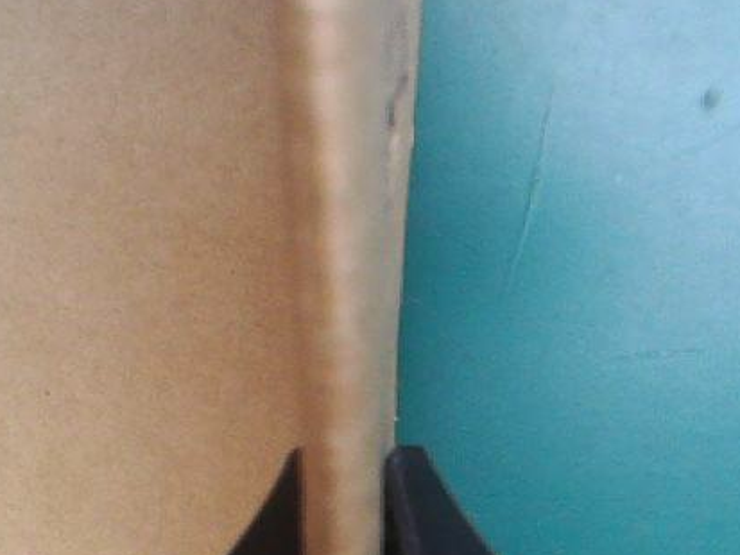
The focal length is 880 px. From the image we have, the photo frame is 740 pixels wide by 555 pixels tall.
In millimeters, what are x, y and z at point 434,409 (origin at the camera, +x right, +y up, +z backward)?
(15, -31, -210)

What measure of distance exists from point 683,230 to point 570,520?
0.244 feet

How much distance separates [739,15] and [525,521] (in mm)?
122

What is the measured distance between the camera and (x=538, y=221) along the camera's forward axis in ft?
0.640

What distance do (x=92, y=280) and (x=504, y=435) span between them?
101mm

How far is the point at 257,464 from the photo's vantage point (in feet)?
0.630

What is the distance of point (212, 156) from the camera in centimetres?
17.3

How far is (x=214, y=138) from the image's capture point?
173 mm

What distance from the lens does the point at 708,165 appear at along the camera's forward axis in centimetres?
18.9

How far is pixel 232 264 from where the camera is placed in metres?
0.179

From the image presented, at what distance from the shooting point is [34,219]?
0.180 meters

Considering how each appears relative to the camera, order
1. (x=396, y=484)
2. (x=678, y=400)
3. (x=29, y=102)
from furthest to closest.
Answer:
(x=678, y=400) > (x=29, y=102) > (x=396, y=484)

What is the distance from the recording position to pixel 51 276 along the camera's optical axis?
0.603ft

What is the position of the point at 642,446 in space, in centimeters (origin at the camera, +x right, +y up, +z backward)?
(6.3, -3.9, -20.8)

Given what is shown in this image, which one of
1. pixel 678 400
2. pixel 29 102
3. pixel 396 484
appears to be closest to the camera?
pixel 396 484

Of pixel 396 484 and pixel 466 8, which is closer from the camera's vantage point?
pixel 396 484

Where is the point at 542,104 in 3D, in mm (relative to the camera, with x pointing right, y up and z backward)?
(36, 36, -188)

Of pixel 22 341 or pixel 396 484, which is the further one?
pixel 22 341

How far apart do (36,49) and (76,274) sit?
4.5 centimetres

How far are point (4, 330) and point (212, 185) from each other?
0.057 metres

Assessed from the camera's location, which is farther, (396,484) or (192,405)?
(192,405)

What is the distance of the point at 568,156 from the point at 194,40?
0.267 feet

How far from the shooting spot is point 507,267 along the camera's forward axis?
19.9 cm
